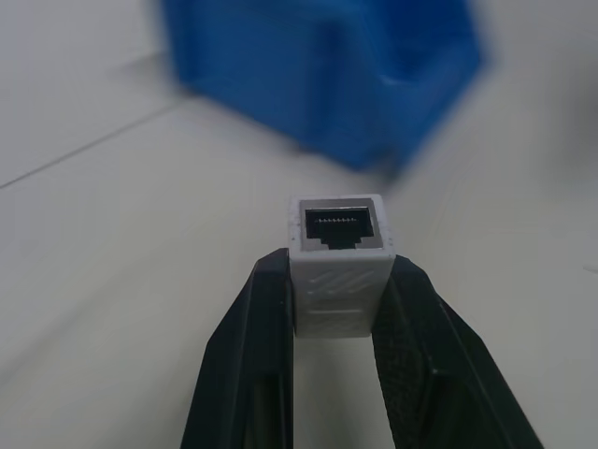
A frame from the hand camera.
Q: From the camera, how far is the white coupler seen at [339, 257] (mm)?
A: Roughly 73 mm.
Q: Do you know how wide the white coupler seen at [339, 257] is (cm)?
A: Approximately 2.0 cm.
